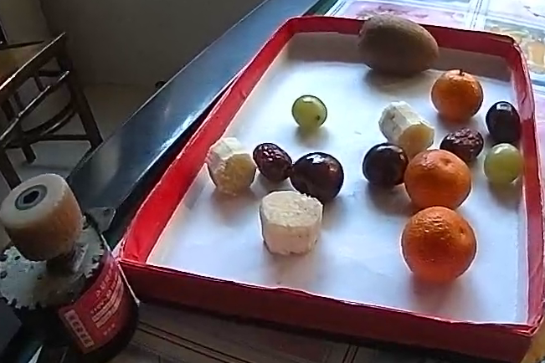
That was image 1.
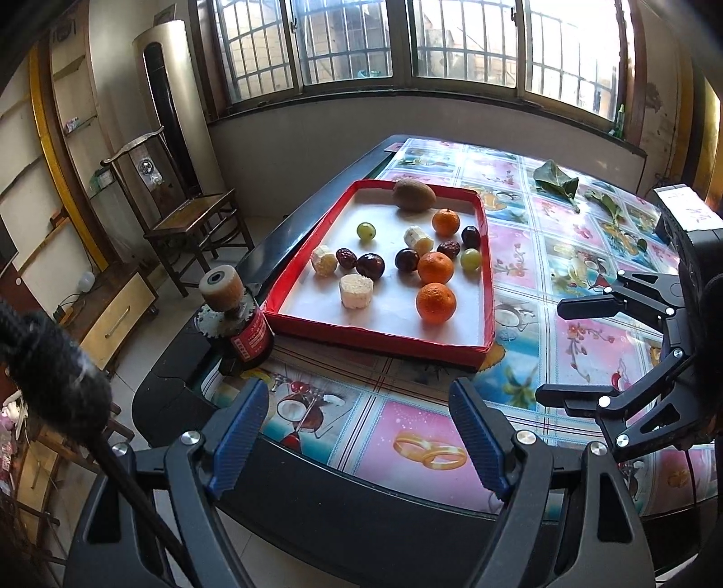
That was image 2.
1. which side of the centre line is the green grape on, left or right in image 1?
Right.
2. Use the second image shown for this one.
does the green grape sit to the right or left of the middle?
Right.
